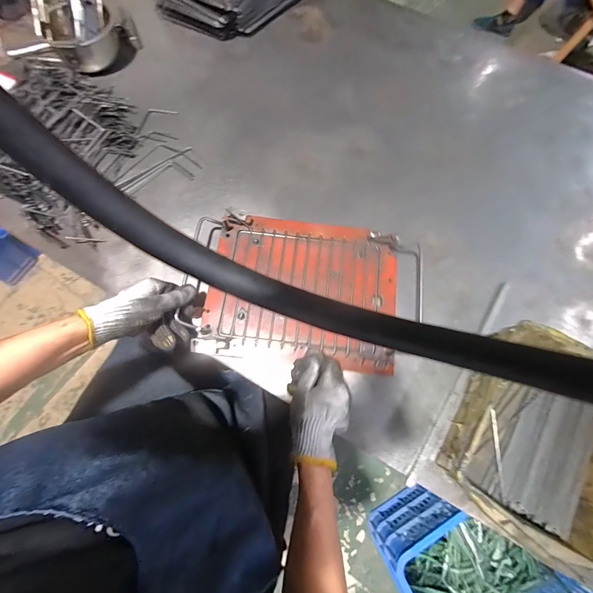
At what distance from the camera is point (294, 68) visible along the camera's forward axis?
2.030 feet

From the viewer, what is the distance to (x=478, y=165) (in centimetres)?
56.4

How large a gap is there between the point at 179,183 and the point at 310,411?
45.7 centimetres

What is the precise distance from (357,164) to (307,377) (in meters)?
0.412

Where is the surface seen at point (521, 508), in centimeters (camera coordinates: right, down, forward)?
(29.7, 27.9, 38.8)

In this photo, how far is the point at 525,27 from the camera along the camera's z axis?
5.701 feet

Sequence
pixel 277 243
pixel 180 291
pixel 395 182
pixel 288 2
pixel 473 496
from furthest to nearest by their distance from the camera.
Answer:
pixel 288 2, pixel 395 182, pixel 277 243, pixel 180 291, pixel 473 496

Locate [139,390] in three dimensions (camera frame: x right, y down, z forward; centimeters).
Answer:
(-28.0, 16.9, 53.9)

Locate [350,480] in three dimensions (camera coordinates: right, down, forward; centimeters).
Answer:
(18.4, 62.7, 101.1)

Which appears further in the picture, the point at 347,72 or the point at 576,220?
the point at 347,72

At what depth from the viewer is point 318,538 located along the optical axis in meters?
0.325

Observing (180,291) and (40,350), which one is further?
(180,291)

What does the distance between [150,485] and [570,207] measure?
773 millimetres

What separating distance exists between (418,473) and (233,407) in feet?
1.116

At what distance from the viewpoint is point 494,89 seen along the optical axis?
0.640 m

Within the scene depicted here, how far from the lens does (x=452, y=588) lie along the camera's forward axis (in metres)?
0.852

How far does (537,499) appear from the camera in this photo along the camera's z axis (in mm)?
387

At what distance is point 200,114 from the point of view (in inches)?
23.26

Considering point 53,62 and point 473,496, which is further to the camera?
point 53,62

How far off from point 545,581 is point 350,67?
1.471 metres

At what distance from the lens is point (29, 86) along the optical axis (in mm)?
585

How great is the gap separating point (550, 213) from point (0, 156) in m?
0.991

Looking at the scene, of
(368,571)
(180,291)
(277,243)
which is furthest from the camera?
(368,571)
